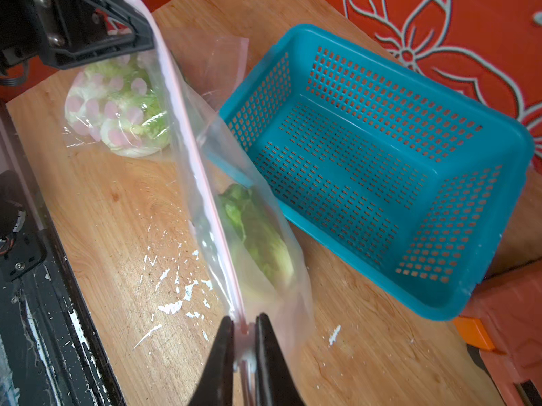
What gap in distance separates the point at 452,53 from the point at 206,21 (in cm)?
49.1

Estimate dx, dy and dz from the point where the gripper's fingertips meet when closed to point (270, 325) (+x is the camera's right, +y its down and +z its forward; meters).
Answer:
(0.010, -0.005, -0.007)

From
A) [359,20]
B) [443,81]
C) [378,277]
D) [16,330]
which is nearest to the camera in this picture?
[378,277]

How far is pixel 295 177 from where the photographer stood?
40.8 cm

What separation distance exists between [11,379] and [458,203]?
27.56 inches

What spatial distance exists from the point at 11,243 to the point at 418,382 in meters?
0.671

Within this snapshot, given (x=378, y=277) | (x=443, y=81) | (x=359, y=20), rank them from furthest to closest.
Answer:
(x=359, y=20)
(x=443, y=81)
(x=378, y=277)

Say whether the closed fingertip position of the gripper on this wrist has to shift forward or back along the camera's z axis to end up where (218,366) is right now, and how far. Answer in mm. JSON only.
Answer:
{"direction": "back", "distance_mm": 28}

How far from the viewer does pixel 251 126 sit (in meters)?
0.381

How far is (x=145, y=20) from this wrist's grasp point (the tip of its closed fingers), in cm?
19.4

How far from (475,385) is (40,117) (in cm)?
85.9

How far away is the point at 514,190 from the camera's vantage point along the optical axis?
0.971 ft

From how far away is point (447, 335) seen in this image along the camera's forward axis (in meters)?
0.352

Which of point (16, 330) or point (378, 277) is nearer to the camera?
point (378, 277)

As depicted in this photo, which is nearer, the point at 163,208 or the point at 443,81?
the point at 163,208

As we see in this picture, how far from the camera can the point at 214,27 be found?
0.500m

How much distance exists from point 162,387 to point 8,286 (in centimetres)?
31.2

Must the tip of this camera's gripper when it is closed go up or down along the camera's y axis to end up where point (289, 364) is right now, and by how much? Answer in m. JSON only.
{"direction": "down", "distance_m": 0.157}

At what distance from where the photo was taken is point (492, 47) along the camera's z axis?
385mm

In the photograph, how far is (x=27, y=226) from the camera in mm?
364

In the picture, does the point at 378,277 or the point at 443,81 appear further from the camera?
the point at 443,81

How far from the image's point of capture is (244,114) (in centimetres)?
35.3

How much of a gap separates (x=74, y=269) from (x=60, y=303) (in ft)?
0.172

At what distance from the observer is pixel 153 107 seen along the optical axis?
338 millimetres

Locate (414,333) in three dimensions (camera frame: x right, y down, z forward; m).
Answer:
(0.199, 0.171, 0.351)

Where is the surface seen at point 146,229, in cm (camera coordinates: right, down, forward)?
(-21.8, 4.3, 37.5)

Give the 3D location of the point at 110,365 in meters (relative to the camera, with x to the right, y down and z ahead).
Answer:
(-0.243, 0.229, 0.322)
